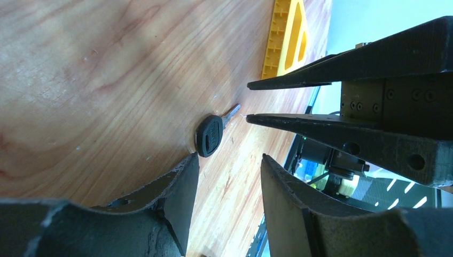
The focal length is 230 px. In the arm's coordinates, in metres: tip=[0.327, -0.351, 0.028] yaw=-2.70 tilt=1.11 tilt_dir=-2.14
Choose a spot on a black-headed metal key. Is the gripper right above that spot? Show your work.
Black-headed metal key: pixel (209, 135)
Where the gripper would land: (206, 151)
Offset right in the image ≈ 0.003 m
Offset up in the image ≈ 0.011 m
Image right, in the arm's axes = (cos(yaw), sin(yaw)) = (cos(-2.70), sin(-2.70)) = (-0.904, -0.427)
Image up, in the arm's axes = (-sin(yaw), cos(yaw)) = (0.427, -0.904)
Move = offset right · image right + offset up · image up = 0.003 · (-0.904, -0.427) + 0.011 · (0.427, -0.904) = (0.002, -0.011) m
Goal = tip + move = (0.327, -0.351) + (0.002, -0.011) = (0.329, -0.362) m
Length of the move = √(0.002² + (-0.011)²) = 0.011 m
Lined up (within 0.02 m)? 0.011 < 0.02, so yes
